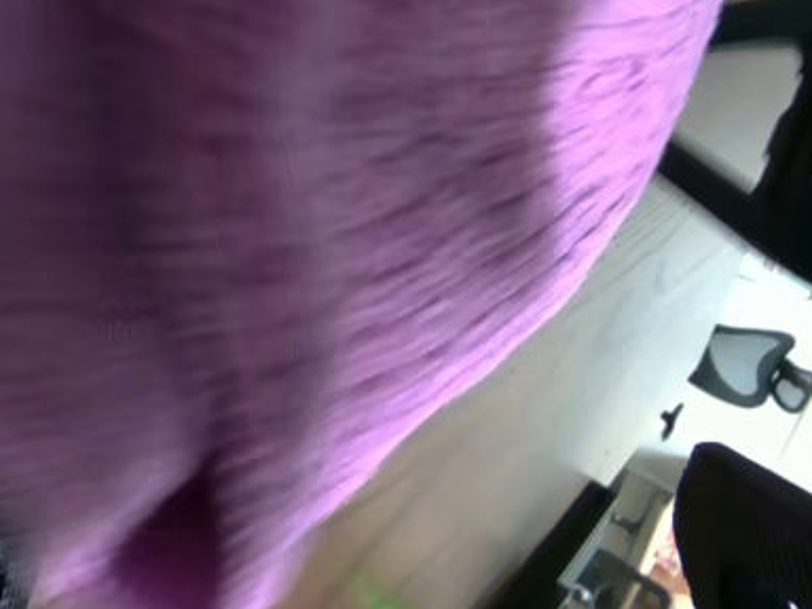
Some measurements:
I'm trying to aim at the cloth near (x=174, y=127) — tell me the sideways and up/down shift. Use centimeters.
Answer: 2.3 to the left / 4.5 up
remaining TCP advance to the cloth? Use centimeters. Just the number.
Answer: 1.6
